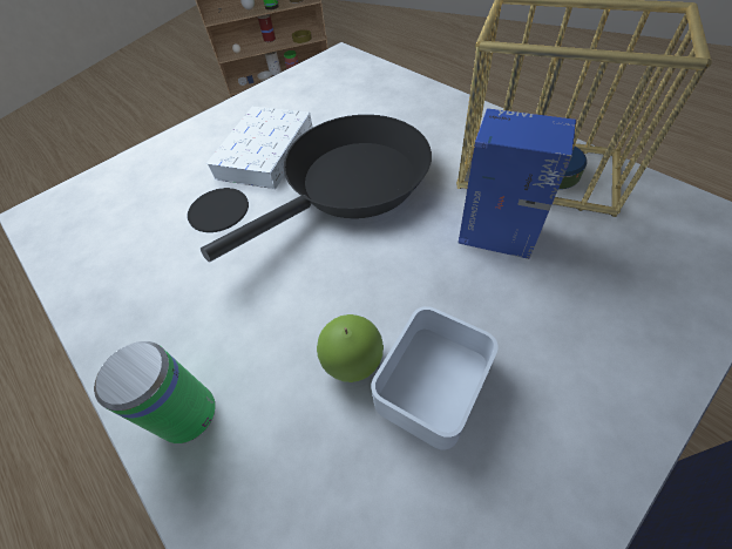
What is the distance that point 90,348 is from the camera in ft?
1.684

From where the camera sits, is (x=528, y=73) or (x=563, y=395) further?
(x=528, y=73)

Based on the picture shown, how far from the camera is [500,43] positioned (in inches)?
17.94

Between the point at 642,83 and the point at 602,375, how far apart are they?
0.326 metres

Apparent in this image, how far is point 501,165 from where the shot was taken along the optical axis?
44.6 cm

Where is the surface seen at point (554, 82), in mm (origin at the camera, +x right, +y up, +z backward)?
(222, 227, -467)

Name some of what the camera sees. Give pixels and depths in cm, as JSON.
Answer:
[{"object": "book", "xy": [258, 147], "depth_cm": 69.0}, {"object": "can", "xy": [155, 392], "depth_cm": 34.6}, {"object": "coaster", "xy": [217, 210], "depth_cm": 64.7}, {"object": "bin", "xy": [433, 375], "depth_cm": 45.5}]

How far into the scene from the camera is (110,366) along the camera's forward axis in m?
0.359

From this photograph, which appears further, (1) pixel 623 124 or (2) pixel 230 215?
(2) pixel 230 215

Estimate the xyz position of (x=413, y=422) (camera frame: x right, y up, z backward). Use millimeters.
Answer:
(47, -145, -387)

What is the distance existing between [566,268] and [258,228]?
421mm

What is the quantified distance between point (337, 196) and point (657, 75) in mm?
483

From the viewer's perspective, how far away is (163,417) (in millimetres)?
372

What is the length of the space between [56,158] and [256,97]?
2.074 m

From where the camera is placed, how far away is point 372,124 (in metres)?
0.710

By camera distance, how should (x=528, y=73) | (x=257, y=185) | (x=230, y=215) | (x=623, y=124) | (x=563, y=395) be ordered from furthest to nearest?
1. (x=528, y=73)
2. (x=257, y=185)
3. (x=230, y=215)
4. (x=623, y=124)
5. (x=563, y=395)

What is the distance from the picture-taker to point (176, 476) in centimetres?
41.4

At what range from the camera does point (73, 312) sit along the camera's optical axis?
21.67 inches
